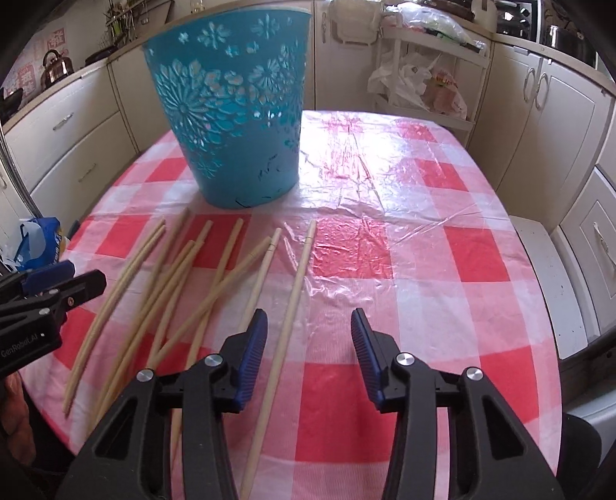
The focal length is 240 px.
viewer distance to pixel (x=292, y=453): 0.089 metres.
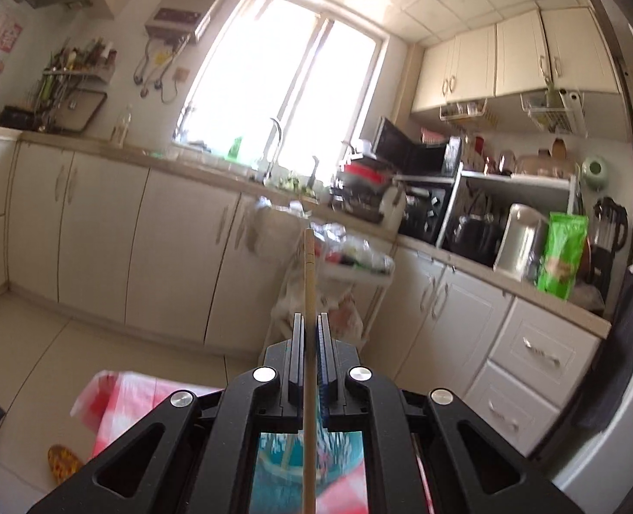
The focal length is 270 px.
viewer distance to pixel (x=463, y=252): 1.081 metres.
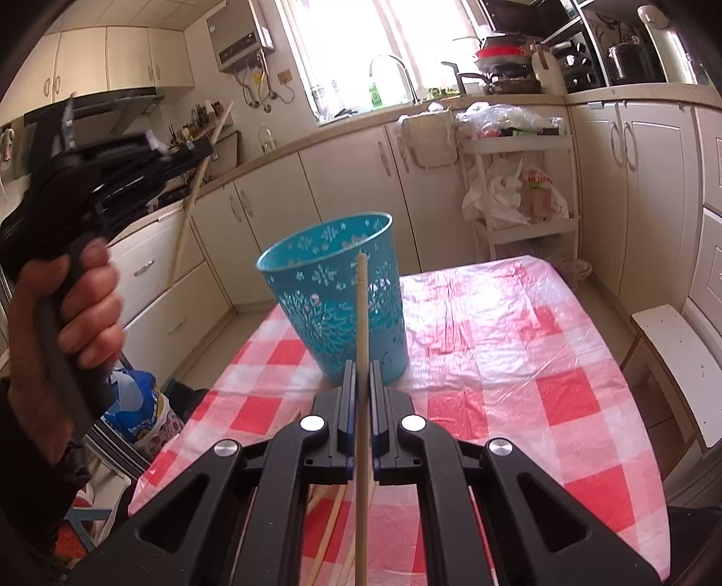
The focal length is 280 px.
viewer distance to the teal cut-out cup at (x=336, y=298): 0.217 metres.
